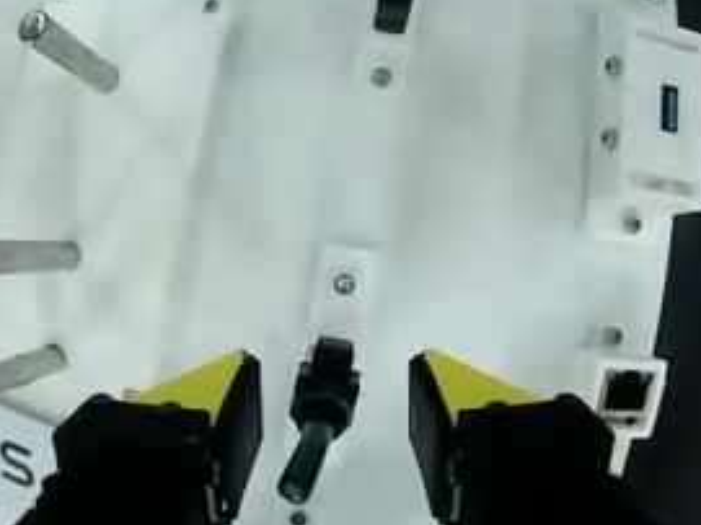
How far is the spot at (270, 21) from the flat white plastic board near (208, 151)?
~3.9 cm.

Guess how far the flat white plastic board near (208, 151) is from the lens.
~13.7 cm.

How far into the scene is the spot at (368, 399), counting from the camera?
~13.9 cm.

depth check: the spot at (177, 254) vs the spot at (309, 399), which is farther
The spot at (177, 254).

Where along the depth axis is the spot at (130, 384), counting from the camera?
~13.8 cm.

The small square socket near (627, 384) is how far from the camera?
~12.3 cm.

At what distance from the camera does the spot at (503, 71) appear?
~13.6 cm.

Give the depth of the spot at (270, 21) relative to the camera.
~13.7 cm.

